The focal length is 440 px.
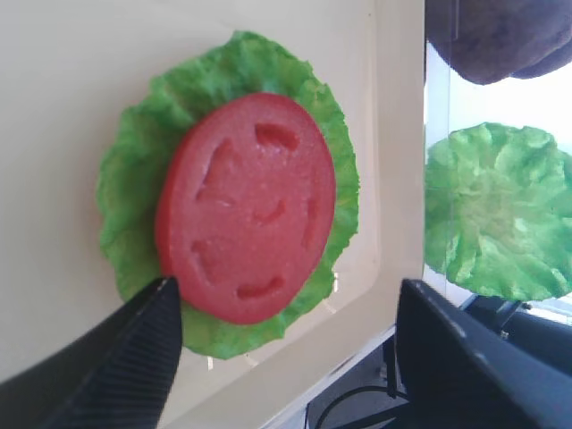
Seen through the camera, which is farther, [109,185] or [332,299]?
[332,299]

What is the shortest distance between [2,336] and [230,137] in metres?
0.09

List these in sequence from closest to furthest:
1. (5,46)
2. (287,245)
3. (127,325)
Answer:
(127,325), (5,46), (287,245)

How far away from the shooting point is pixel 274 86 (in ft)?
0.55

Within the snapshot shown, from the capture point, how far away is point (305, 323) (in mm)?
234

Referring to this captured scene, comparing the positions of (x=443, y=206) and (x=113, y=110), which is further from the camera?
(x=443, y=206)

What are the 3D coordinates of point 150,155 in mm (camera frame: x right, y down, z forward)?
(-42, -12, 135)

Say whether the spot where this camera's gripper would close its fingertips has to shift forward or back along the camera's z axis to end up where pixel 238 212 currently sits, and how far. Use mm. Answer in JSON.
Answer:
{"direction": "forward", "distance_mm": 28}

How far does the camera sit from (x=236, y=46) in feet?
0.49

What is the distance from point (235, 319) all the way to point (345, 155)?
89 millimetres

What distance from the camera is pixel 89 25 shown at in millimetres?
138

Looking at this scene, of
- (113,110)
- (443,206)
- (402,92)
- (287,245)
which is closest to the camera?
(113,110)

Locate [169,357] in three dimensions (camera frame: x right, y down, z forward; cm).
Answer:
(-2.9, 4.0, 10.9)

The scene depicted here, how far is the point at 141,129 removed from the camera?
131mm

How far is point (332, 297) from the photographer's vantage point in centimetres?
25.0

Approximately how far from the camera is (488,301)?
1.467 ft

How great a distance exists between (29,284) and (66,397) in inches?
3.40

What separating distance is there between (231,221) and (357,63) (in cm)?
12.7

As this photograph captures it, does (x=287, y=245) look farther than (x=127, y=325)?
Yes

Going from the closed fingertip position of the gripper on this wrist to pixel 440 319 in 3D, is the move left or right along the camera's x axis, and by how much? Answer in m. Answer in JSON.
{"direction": "right", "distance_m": 0.031}

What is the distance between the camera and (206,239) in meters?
0.14

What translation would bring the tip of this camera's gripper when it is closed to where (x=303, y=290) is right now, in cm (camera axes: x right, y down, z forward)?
(0.6, 1.3, 7.1)

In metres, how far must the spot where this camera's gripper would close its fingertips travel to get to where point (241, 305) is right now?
0.04

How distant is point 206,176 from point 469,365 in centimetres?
9.2

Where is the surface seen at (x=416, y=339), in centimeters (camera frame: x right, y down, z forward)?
(3.1, 3.4, 10.6)

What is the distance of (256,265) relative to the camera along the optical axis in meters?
0.16

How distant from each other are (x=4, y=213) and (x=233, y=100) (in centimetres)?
7.7
